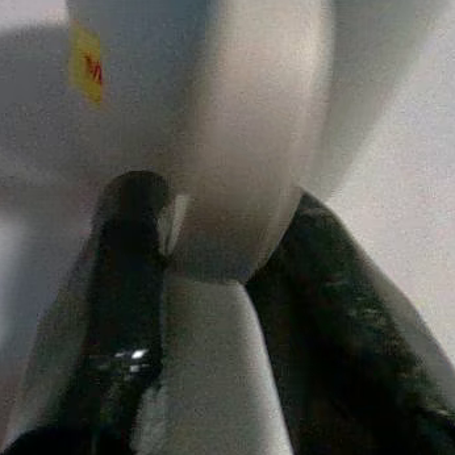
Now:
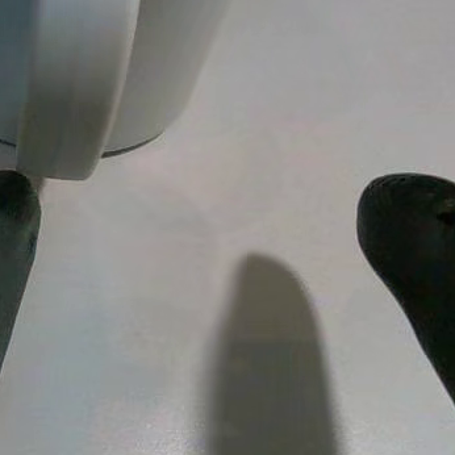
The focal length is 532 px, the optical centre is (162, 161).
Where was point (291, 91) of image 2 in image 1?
[450, 124]
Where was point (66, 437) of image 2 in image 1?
out of view
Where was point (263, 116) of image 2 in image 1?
[425, 155]
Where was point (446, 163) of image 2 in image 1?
out of view
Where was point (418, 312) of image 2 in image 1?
on the gripper
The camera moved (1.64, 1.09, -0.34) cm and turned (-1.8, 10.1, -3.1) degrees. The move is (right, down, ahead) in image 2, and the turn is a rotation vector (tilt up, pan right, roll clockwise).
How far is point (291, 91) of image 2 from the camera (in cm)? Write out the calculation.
Match in image 1: (450, 124)
Lens distortion: small
Corrected for the turn = (450, 124) rotated by (1.8, -10.1, 3.1) degrees = (341, 123)
Shift in x = 341 - 291 = 50 px
Pixels from centre = 341 - 162 = 179 px
Depth = (focal length * move right - pixels from centre * move ahead) / shift = (532 * 1.64 - 179 * (-0.34)) / 50 = (872.48 - (-60.86)) / 50 = 933.34 / 50 = 18.7 cm
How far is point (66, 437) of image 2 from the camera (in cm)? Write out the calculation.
Match in image 1: out of view, so can't triangulate
Estimated depth ≈ 9.0 cm
